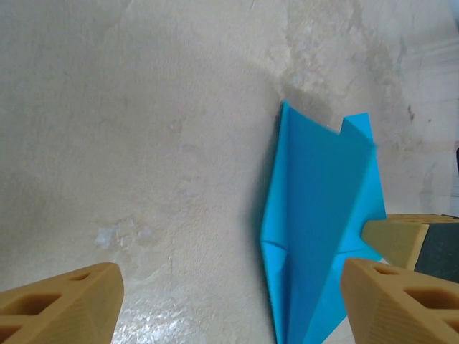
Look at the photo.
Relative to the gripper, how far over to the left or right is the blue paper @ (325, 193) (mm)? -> 60mm to the right
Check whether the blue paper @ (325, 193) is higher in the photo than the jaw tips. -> yes
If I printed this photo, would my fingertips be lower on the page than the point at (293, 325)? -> no
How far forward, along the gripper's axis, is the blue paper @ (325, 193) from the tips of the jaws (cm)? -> 8.1cm
